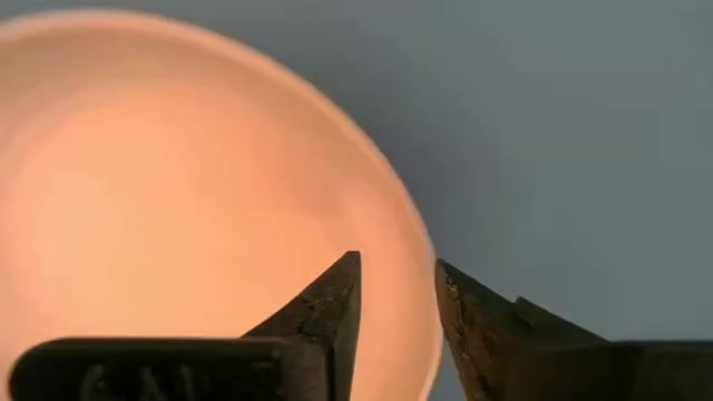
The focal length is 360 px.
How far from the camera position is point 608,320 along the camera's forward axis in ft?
0.48

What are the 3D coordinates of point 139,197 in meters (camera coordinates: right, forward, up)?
(-0.082, 0.136, 0.002)

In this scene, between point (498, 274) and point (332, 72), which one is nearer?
point (332, 72)

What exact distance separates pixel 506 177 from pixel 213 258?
4.54 inches

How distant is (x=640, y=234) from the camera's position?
13.4 cm

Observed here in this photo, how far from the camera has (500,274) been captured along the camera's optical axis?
14.2 centimetres

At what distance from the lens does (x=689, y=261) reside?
0.14m

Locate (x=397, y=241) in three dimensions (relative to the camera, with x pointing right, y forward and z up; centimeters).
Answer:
(1.4, 13.0, -1.4)

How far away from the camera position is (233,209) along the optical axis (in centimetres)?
13.7

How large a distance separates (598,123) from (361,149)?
81 millimetres

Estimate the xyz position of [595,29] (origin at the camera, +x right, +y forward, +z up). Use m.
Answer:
(0.075, 0.112, 0.054)

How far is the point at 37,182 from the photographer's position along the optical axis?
0.13 meters

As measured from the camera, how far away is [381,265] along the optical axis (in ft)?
0.45

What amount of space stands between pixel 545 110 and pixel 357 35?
6.7 cm

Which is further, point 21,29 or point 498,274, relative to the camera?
point 498,274

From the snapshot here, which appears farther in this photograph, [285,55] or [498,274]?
[498,274]

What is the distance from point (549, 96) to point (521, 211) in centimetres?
4.1

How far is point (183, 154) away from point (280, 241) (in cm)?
4.7

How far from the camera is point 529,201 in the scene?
0.13m

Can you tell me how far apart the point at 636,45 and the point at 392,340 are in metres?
0.13

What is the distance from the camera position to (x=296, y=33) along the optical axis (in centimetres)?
11.5
